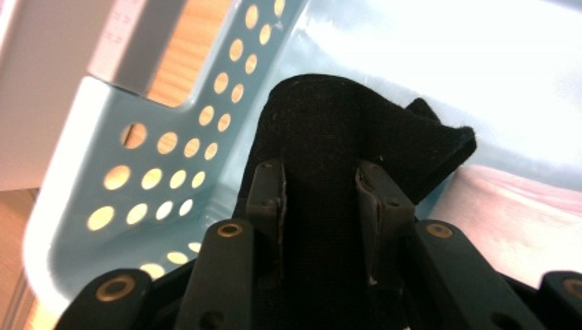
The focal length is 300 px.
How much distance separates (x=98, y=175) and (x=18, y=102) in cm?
5.7

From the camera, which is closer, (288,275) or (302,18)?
(288,275)

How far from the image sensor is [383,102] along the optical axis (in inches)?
4.97

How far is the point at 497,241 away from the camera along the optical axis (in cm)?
12.5

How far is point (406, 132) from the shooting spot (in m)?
0.116

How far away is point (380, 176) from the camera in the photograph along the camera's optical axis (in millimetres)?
91

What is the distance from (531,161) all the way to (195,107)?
5.76 inches

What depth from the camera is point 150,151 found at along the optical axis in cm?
10.7

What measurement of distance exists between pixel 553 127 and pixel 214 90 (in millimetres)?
147

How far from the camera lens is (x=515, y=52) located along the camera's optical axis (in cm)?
13.3

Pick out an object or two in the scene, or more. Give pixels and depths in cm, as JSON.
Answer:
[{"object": "black cloth", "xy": [343, 158], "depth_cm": 10.2}]

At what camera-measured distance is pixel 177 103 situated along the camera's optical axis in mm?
174

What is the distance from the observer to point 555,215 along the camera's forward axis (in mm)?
126

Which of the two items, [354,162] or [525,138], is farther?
[525,138]

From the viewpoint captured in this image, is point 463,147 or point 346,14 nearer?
point 463,147

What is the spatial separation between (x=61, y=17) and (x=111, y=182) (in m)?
0.072

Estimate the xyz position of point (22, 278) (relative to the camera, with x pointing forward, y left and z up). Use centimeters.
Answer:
(19.7, 17.8, -7.6)

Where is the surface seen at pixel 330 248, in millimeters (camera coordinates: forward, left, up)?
(86, -11, -24)
